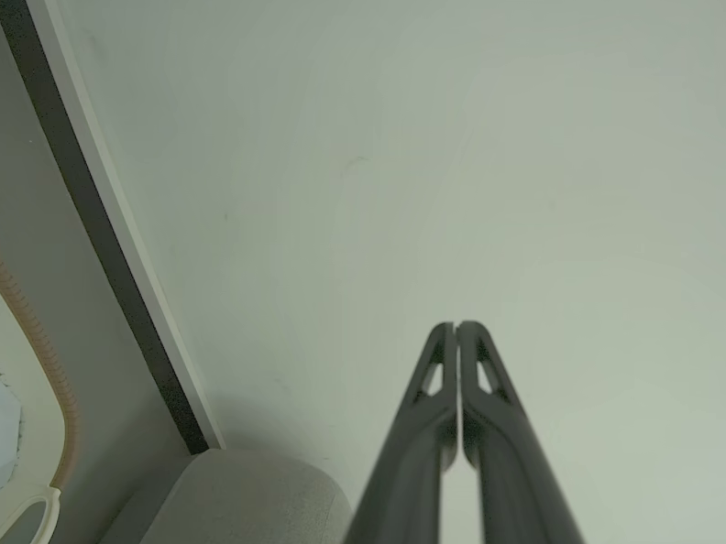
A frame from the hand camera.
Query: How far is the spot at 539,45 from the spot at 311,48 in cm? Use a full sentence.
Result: The 3D distance between the spot at 539,45 and the spot at 311,48 comes to 23.6 cm.
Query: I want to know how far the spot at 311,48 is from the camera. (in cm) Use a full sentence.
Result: The spot at 311,48 lies at roughly 49.2 cm from the camera.
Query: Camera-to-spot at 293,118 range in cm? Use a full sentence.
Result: The camera is separated from the spot at 293,118 by 53.3 cm.
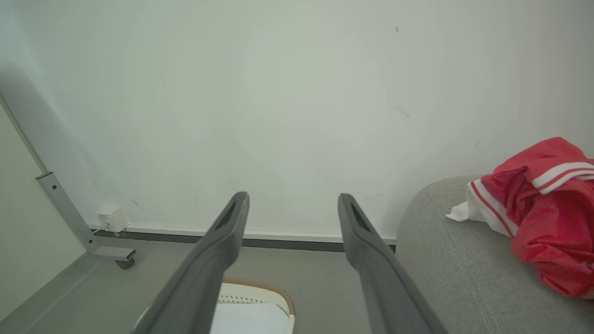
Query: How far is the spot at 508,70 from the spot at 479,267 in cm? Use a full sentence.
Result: The 3D distance between the spot at 508,70 and the spot at 479,267 comes to 40.4 cm.
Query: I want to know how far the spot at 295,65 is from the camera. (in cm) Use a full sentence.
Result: The spot at 295,65 lies at roughly 48.8 cm from the camera.
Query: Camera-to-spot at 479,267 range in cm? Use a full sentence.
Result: The camera is separated from the spot at 479,267 by 24.9 cm.
